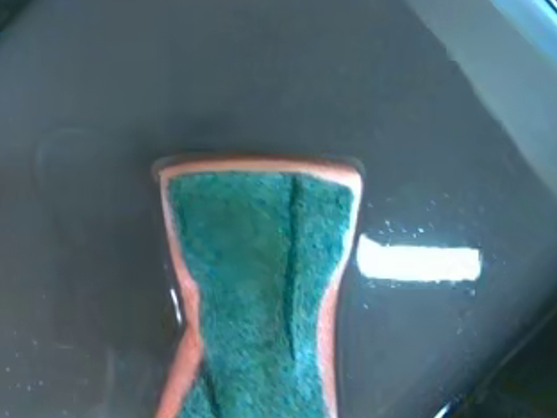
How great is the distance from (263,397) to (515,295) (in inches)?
3.42

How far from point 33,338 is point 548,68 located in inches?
6.73

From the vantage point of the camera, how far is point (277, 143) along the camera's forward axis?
16.9 cm

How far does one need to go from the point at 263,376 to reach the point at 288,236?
0.119ft

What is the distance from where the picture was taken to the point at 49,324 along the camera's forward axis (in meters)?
0.163

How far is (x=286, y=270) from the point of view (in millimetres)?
145

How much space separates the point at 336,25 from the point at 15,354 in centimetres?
13.3

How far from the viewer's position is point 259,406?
0.486ft

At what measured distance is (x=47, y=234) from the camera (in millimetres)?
161

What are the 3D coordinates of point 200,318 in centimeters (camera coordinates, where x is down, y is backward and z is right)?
(2.8, -14.7, -2.0)

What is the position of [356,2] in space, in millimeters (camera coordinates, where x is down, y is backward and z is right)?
(-59, -168, 21)

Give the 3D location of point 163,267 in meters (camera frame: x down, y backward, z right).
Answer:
(0.017, -0.167, -0.034)

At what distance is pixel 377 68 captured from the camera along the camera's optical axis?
0.562 feet

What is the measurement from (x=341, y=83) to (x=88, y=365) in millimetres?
111

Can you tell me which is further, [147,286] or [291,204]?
[147,286]

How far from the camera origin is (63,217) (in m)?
0.161

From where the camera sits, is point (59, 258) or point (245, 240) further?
point (59, 258)

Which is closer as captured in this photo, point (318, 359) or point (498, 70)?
point (318, 359)

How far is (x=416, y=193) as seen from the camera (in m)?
0.177

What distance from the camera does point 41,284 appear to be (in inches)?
6.38

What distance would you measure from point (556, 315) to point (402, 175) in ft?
0.207
